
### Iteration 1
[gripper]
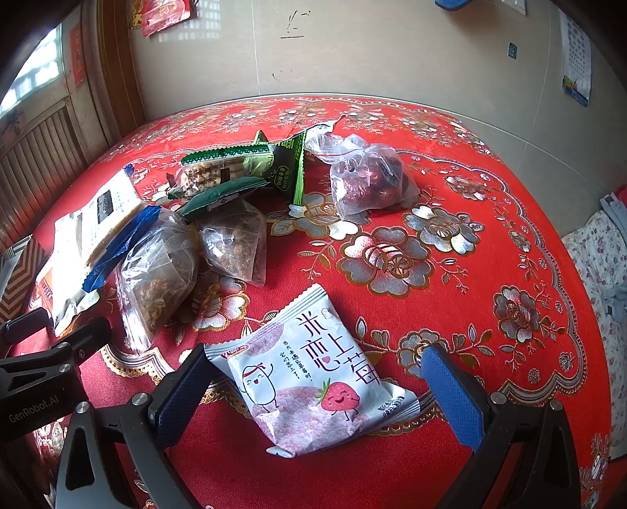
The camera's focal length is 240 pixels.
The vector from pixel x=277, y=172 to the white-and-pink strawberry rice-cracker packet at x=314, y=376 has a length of 5.9 inches.
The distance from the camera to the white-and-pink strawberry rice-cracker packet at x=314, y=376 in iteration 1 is 3.5 inches.

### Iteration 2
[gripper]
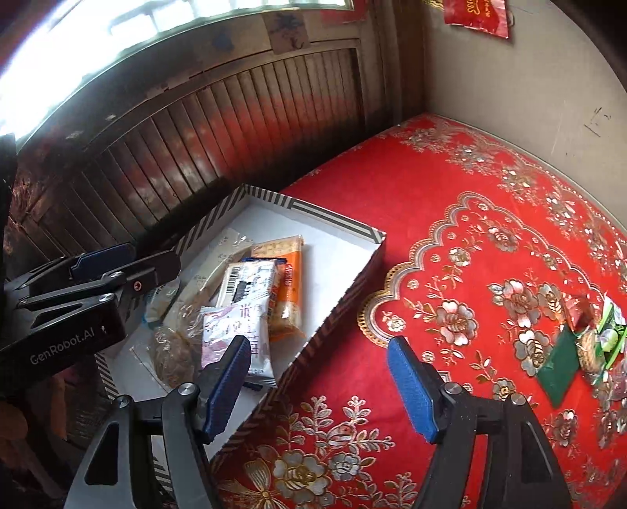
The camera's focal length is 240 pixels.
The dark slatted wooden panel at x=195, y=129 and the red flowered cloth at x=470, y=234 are 15.4 inches apart.
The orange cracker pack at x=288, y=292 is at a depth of 9.1 inches.
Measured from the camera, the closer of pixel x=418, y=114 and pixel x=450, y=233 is pixel x=450, y=233.
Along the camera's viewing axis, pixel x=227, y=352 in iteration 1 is 3.7 inches out.
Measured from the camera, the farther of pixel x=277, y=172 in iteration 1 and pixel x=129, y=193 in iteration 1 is pixel x=277, y=172 in iteration 1.
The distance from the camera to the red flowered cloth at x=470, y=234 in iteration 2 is 10.2 inches.
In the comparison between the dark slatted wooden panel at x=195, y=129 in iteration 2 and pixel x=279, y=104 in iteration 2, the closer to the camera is the dark slatted wooden panel at x=195, y=129 in iteration 2.
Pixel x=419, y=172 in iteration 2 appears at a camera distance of 13.5 inches.
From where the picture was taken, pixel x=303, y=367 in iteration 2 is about 7.9 inches away.
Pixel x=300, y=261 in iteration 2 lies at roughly 10.1 inches from the camera.
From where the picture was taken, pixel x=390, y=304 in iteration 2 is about 9.1 inches away.
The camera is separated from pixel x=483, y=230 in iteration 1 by 6.7 inches.
